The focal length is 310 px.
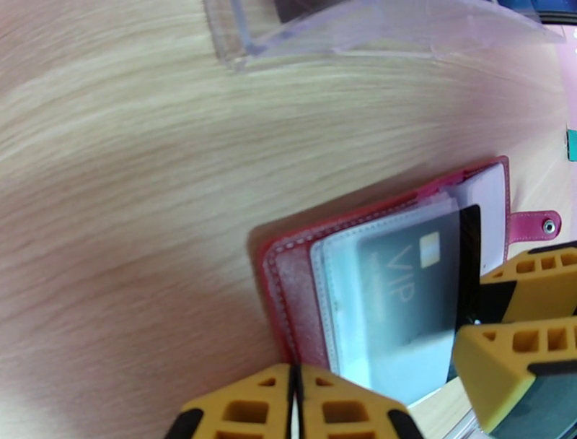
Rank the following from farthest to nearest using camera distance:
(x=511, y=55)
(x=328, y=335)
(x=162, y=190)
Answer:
(x=511, y=55), (x=328, y=335), (x=162, y=190)

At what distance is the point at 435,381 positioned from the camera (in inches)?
4.31

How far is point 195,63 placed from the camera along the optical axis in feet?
0.213

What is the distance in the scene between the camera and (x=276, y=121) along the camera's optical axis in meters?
0.078

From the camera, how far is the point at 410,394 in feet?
0.345

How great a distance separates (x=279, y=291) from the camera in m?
0.083

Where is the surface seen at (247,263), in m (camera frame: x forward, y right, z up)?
(0.081, -0.011, -0.010)

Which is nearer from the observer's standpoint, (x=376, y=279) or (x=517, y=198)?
(x=376, y=279)

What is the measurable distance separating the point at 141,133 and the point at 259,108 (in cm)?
3.1

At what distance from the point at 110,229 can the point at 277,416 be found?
0.059m

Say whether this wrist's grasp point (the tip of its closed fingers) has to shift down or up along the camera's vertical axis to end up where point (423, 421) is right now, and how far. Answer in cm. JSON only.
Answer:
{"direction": "down", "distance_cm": 8.3}

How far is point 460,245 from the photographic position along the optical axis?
0.099m

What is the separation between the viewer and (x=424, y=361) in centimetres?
10.4

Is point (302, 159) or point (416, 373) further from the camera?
point (416, 373)

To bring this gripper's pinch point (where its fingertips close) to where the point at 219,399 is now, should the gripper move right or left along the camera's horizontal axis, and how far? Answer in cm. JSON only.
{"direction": "left", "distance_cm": 2.0}

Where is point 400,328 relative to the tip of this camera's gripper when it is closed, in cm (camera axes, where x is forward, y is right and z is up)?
(0.6, 3.6, 1.3)

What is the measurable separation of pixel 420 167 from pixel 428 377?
0.087 m

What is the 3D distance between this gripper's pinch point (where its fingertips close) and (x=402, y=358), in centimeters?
4.0

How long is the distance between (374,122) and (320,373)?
81mm

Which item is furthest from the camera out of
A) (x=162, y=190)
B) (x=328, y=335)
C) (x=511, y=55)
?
(x=511, y=55)

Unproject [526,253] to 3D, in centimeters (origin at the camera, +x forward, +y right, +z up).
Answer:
(10.5, 10.8, -1.3)

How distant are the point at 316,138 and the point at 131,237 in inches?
2.21

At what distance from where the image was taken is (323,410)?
0.068 meters

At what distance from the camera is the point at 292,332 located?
0.087 metres

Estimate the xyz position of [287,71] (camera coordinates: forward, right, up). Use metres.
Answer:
(0.077, -0.001, 0.043)

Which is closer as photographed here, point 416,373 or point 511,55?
point 416,373
